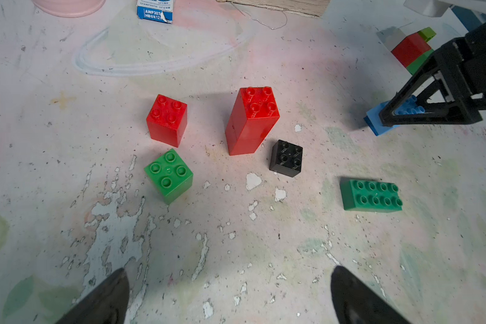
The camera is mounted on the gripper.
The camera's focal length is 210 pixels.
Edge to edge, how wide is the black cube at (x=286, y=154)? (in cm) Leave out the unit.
3.5

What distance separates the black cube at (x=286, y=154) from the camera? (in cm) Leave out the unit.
23.5

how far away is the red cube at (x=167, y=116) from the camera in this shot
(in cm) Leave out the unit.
20.3

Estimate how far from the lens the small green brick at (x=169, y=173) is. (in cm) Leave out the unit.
18.7

